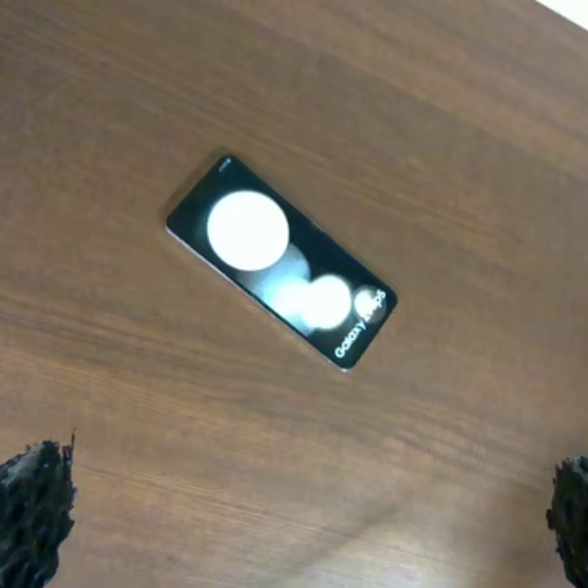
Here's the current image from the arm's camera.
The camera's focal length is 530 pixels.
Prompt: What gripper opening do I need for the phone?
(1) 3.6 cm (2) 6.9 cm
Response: 2

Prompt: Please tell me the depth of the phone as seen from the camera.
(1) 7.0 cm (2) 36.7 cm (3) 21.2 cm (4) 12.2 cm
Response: 2

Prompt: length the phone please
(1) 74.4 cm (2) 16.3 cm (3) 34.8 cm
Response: 2

